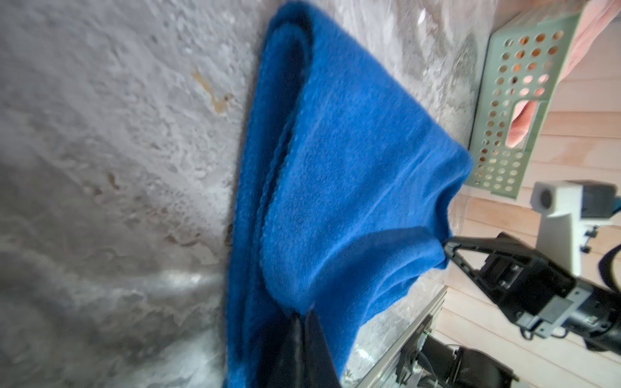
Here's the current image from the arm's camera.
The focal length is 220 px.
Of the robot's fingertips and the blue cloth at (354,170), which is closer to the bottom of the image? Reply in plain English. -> The robot's fingertips are nearer the bottom of the image than the blue cloth at (354,170).
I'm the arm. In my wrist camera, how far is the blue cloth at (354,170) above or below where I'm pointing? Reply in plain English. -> On the wrist cam picture, the blue cloth is away from where the fingers aim, vertically, by 1.9 inches up.
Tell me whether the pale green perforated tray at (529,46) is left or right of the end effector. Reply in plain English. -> Relative to the gripper, the pale green perforated tray is on the right.
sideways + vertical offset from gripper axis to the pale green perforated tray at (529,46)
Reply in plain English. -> To center the pale green perforated tray at (529,46) on the tool axis, the gripper moves 11.7 inches right and 5.0 inches up.
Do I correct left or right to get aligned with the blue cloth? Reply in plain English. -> To grasp the blue cloth, the jaws have to slide right.
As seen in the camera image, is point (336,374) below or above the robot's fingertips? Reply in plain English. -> In the camera image, point (336,374) is below the robot's fingertips.
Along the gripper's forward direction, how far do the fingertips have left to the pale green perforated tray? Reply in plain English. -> The approach depth from the fingertips to the pale green perforated tray is about 10.7 inches.
